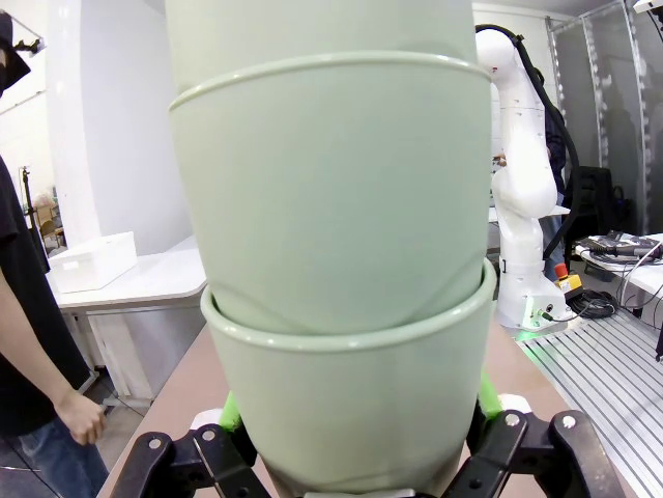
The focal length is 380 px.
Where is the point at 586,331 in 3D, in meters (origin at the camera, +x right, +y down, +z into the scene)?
(0.649, 0.194, 0.801)

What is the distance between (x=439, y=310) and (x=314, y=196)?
0.035 metres

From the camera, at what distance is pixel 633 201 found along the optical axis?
2700 mm

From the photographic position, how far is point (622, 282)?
2.861 ft

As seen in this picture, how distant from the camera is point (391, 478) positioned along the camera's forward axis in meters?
0.086

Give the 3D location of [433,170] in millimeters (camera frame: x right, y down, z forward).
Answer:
(18, -15, 65)

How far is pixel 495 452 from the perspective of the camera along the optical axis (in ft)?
0.261

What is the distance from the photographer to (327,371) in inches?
2.86

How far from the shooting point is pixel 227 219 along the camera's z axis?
0.069 m

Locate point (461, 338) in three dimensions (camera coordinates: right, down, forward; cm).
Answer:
(2.8, 1.8, 7.8)

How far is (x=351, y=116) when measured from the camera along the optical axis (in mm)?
58

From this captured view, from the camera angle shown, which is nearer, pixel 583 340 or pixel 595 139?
pixel 583 340

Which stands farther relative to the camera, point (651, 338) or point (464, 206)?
point (651, 338)

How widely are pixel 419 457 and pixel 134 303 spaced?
1.233 metres

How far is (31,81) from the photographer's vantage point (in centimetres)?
196.7

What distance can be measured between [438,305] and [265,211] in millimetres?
39

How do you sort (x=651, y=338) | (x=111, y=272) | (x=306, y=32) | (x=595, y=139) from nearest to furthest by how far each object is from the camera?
(x=306, y=32)
(x=651, y=338)
(x=111, y=272)
(x=595, y=139)

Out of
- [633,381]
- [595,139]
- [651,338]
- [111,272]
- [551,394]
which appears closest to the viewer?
[551,394]

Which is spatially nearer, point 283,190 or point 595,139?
point 283,190

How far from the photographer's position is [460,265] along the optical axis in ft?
0.246

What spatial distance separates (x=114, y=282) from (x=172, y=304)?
39.6 cm

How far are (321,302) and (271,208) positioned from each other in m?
0.020
